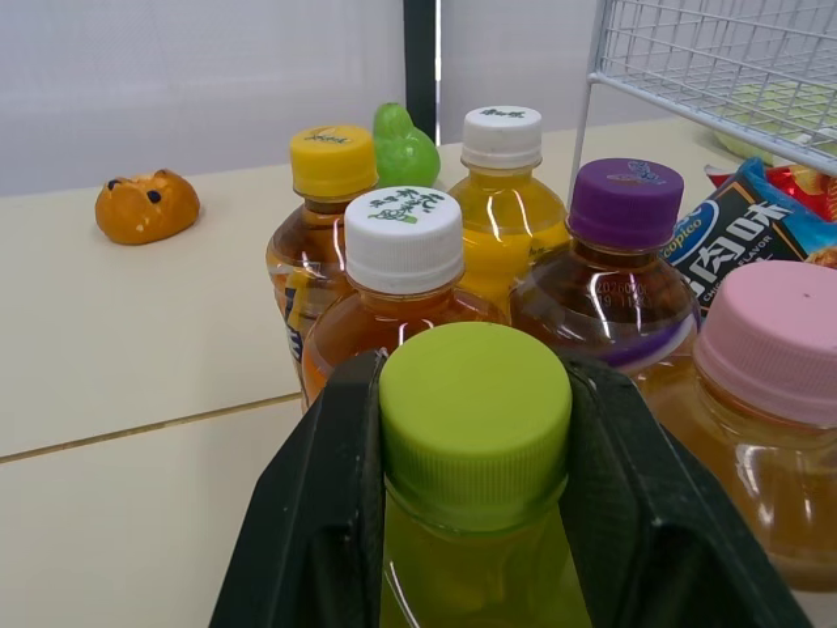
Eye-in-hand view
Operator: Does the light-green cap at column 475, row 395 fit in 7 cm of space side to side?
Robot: Yes
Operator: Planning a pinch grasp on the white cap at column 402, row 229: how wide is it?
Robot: 2.9 cm
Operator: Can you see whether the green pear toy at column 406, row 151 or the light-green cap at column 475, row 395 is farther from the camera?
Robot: The green pear toy
